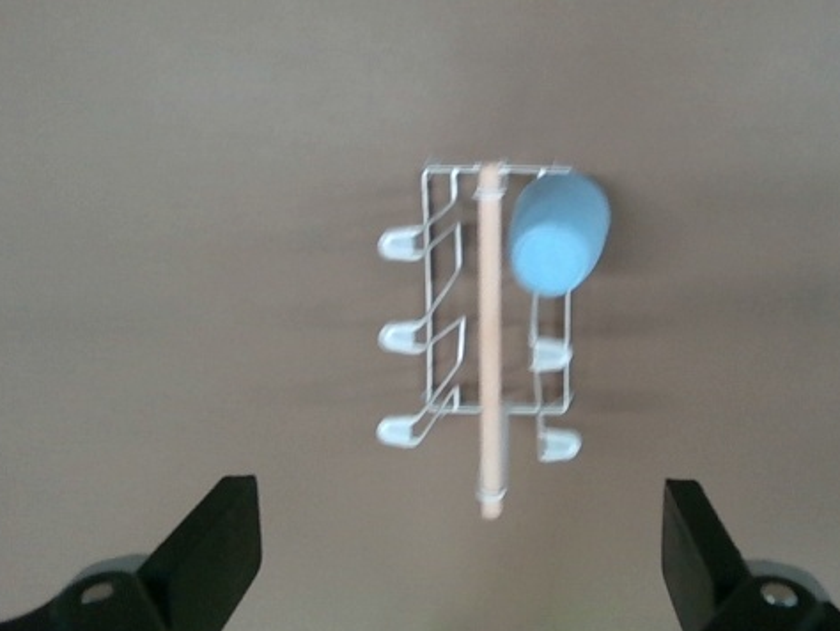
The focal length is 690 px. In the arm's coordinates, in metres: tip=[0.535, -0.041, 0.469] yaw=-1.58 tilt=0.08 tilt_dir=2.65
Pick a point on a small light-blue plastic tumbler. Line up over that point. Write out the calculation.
Small light-blue plastic tumbler: pixel (559, 227)
Going straight down, the gripper lands at: (511, 247)
Gap right in the image ≈ 0.038 m
Gap up in the image ≈ 0.035 m
Image right, in the arm's axes = (cos(yaw), sin(yaw)) = (cos(-1.58), sin(-1.58)) = (-0.009, -1.000)
Image up, in the arm's axes = (-sin(yaw), cos(yaw)) = (1.000, -0.009)
Move = gap right × image right + gap up × image up = 0.038 × (-0.009, -1.000) + 0.035 × (1.000, -0.009) = (0.035, -0.038) m
Target = tip + move = (0.535, -0.041) + (0.035, -0.038) = (0.570, -0.079) m
Length of the move = √(0.035² + (-0.038)²) = 0.052 m
Lined up before moving (within 0.02 m)? 0.052 ≥ 0.02, so no
